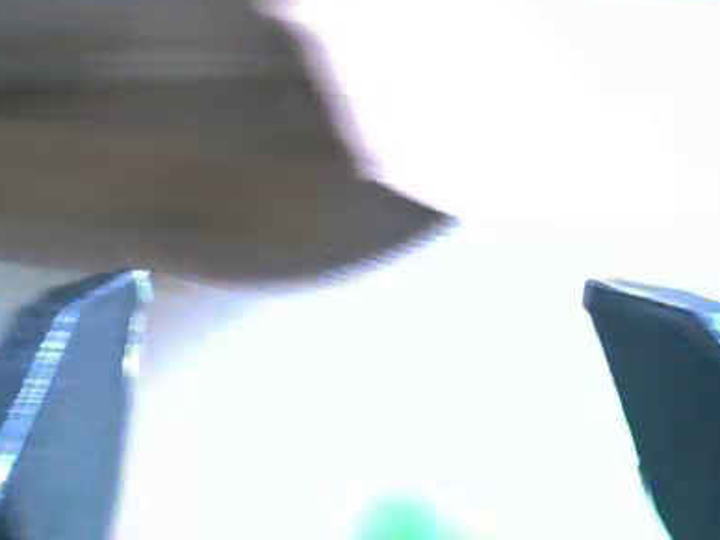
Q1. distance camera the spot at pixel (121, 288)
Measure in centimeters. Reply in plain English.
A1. 9.1 cm or so.

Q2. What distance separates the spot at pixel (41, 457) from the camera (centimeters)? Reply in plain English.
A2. It's 6.5 cm away.

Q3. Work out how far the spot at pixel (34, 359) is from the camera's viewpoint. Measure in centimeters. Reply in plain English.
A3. Roughly 7.1 cm from the viewpoint.

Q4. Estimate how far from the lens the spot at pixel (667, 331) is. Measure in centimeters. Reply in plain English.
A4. About 8.9 cm from the camera.

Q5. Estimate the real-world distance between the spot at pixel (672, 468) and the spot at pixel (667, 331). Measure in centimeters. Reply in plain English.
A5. roughly 1.5 cm

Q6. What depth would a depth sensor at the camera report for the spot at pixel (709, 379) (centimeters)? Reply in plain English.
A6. It's about 8.0 cm away.

